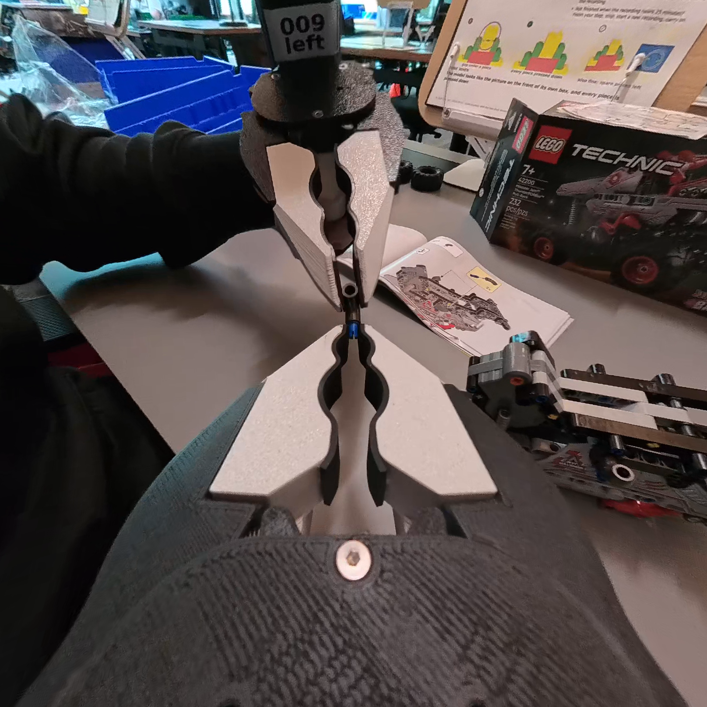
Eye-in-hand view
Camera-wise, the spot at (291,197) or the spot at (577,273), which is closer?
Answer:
Of the spot at (291,197) and the spot at (577,273), the one in front from the camera's view is the spot at (291,197).
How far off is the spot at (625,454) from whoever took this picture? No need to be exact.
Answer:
From the lens, the spot at (625,454) is about 15 centimeters away.
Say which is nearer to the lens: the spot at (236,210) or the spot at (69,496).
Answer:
Of the spot at (236,210) and the spot at (69,496), the lower depth value goes to the spot at (69,496).
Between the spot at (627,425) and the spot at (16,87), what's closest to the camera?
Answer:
Of the spot at (627,425) and the spot at (16,87), the camera is closer to the spot at (627,425).
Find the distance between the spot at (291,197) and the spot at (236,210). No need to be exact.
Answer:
The distance from the spot at (291,197) to the spot at (236,210) is 14 centimeters.
